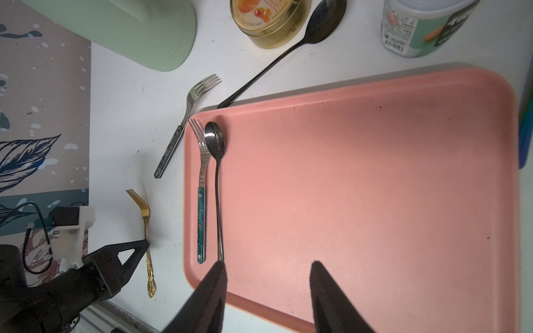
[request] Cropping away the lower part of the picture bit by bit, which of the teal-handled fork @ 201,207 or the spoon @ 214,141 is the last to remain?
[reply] The spoon.
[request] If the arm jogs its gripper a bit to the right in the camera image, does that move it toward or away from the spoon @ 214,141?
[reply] Away from.
